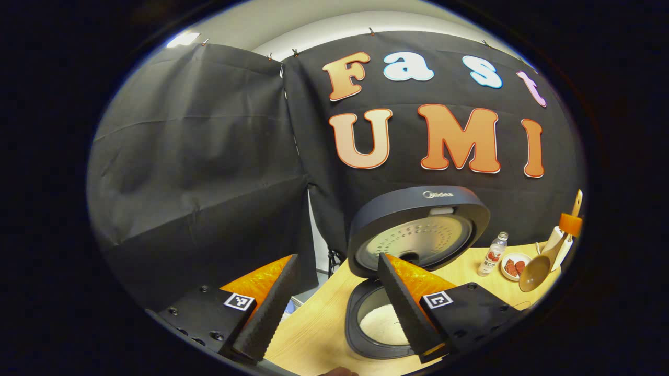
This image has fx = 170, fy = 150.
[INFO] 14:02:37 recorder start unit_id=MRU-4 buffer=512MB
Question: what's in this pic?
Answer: A fisheye view of two gripper fingers in front of an open-lidded appliance on a wooden table, with a bottle and a small dish nearby and big colourful letters on a black curtain behind.

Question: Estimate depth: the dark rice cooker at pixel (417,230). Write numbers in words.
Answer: twenty-two centimetres

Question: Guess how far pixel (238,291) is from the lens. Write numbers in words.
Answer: seven centimetres

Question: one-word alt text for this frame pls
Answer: Kitchenware

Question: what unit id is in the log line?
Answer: MRU-4

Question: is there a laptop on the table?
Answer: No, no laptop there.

